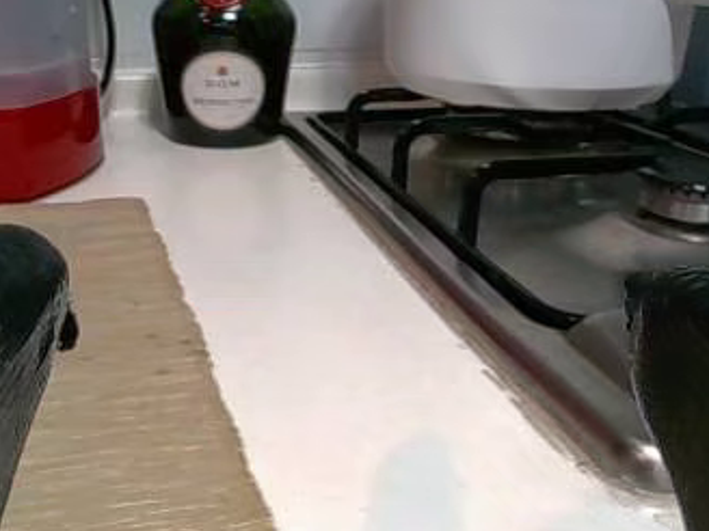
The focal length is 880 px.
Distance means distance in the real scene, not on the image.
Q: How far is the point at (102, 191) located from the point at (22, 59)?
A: About 8.9 cm.
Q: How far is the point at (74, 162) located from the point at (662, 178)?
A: About 31.8 cm.
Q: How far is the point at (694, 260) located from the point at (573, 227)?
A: About 5.5 cm.
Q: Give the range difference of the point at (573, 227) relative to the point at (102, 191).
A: About -8.4 cm.
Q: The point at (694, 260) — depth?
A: About 38.1 cm.
